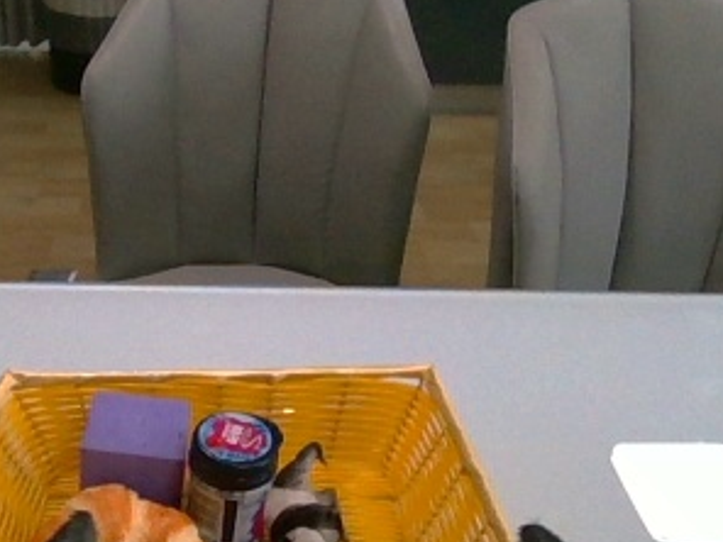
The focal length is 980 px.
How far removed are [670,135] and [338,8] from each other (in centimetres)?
42.9

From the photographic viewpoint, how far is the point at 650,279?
1.327 meters

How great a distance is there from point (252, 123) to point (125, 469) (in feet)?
2.764

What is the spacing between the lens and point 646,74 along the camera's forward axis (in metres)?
1.245

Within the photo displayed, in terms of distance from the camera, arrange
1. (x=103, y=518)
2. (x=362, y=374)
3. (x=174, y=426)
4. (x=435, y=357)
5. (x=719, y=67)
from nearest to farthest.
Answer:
1. (x=103, y=518)
2. (x=174, y=426)
3. (x=362, y=374)
4. (x=435, y=357)
5. (x=719, y=67)

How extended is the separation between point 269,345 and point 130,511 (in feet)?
0.966

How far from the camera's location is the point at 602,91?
1.215 meters

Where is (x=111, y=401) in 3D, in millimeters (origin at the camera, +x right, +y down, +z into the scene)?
(-146, 76, 551)

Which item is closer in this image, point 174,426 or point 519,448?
point 174,426

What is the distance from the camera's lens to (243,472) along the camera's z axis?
1.609ft

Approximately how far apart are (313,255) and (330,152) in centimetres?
15.7

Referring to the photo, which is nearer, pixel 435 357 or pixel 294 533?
pixel 294 533

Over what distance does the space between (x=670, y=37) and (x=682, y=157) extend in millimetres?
142

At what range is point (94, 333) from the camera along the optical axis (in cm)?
77.0

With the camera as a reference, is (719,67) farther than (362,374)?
Yes

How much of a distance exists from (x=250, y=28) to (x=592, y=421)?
2.436 feet

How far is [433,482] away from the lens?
0.566m

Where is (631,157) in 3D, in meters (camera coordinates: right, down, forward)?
(0.322, -0.135, 1.264)

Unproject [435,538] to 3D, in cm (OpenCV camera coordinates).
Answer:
(4.0, 14.8, 54.0)

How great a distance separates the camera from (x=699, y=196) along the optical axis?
128.8 centimetres

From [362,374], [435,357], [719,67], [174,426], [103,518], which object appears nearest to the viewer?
[103,518]

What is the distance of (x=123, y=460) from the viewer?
51.3 cm

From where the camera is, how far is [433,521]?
54.9 cm
